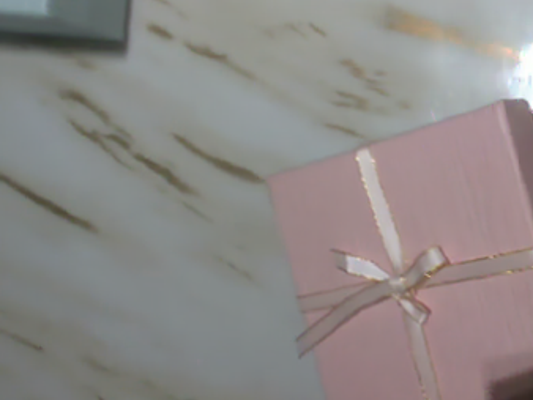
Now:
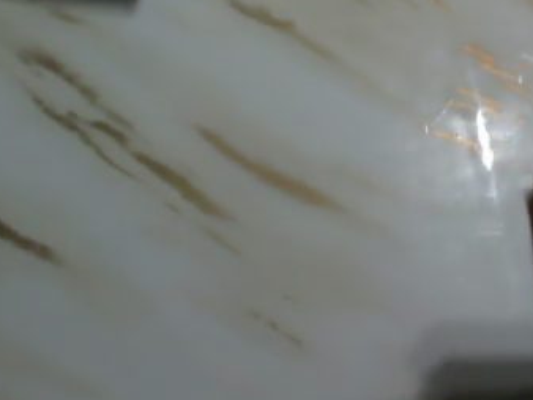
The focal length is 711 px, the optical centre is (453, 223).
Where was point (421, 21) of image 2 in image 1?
[311, 46]
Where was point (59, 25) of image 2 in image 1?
[80, 71]
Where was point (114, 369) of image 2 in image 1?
[137, 297]
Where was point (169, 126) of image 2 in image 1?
[154, 134]
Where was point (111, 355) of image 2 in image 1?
[134, 287]
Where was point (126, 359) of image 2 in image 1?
[144, 290]
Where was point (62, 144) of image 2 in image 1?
[90, 151]
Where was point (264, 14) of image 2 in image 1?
[207, 52]
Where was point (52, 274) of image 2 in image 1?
[94, 237]
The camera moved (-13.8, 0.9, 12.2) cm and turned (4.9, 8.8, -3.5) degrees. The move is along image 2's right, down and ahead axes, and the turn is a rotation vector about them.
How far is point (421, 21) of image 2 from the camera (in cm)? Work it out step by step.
Match in image 1: (311, 46)
Lens distortion: small
Corrected for the turn = (311, 46) rotated by (-4.9, -8.8, 3.5) degrees = (206, 92)
Shift in x = 206 - 421 = -215 px
Pixels from centre = 206 - 453 = -247 px
Depth = (focal length * move right - pixels from centre * move ahead) / shift = (711 * (-13.8) - (-247) * 12.2) / (-215) = (-9811.8 - (-3013.4)) / (-215) = -6798.4 / (-215) = 31.6 cm
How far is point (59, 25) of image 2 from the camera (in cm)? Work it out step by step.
Match in image 1: (80, 71)
Lens distortion: small
Corrected for the turn = (80, 71) rotated by (-4.9, -8.8, 3.5) degrees = (-55, 94)
Shift in x = -55 - 59 = -114 px
Pixels from centre = -55 - 453 = -508 px
Depth = (focal length * move right - pixels from centre * move ahead) / shift = (711 * (-13.8) - (-508) * 12.2) / (-114) = (-9811.8 - (-6197.6)) / (-114) = -3614.2 / (-114) = 31.7 cm
